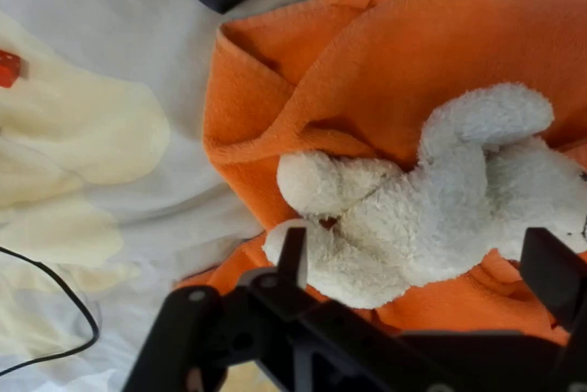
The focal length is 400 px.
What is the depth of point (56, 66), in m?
0.250
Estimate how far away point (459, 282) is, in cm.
29.0
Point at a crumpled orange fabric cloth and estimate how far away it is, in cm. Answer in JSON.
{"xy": [447, 49], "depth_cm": 24.1}
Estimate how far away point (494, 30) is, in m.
0.236
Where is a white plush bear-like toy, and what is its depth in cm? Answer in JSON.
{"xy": [452, 206], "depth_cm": 21.4}
